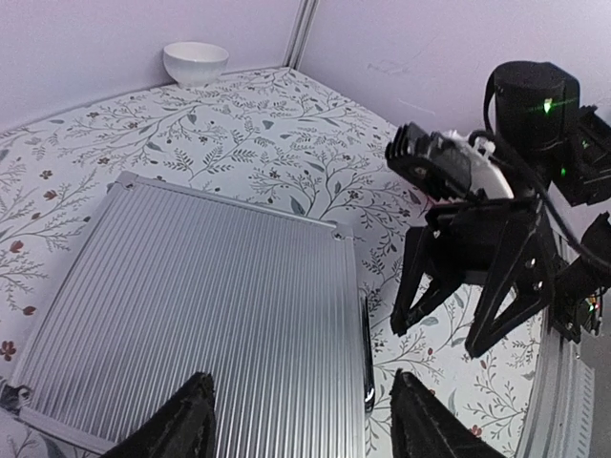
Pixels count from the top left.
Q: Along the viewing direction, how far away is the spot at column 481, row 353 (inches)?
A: 6.2 inches.
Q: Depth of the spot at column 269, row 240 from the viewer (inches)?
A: 9.4 inches.
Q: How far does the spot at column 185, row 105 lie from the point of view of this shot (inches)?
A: 18.6 inches.
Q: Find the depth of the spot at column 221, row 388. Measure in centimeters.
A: 15.4 centimeters.
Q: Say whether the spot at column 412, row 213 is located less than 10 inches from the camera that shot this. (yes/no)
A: No.
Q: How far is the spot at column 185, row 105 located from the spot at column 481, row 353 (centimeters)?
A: 50.4 centimeters.
